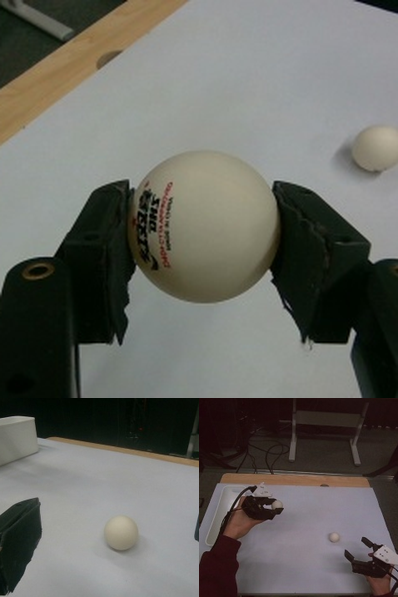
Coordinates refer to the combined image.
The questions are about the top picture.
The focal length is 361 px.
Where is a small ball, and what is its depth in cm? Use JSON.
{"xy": [377, 148], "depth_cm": 29.3}
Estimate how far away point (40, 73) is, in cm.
45.1
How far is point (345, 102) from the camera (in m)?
0.37
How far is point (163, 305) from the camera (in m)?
0.26
